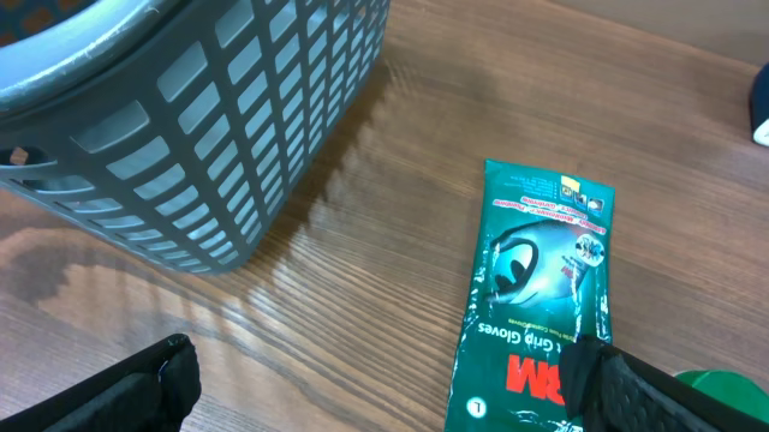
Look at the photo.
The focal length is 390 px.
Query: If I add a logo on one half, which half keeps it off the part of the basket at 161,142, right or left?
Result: right
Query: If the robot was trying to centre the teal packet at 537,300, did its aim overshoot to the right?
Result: no
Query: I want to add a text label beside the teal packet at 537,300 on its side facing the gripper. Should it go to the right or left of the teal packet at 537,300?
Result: left
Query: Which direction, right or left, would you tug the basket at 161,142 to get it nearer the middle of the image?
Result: right
